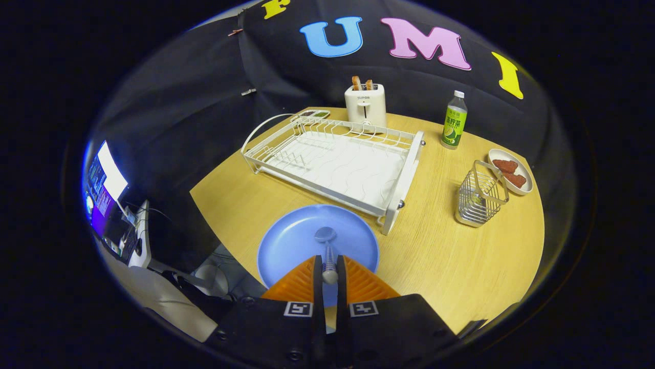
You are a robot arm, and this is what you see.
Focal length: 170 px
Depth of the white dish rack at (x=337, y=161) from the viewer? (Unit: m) Close to 0.422 meters.
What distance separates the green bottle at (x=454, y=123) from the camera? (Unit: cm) Roughly 34.1 centimeters.
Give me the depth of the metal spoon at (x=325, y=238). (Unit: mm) I'd say 257 millimeters.
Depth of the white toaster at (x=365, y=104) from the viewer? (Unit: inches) Approximately 16.0 inches.
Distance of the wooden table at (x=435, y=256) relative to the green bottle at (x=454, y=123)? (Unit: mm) Roughly 403 millimeters in a straight line.
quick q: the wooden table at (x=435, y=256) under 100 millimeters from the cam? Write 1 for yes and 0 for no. 0
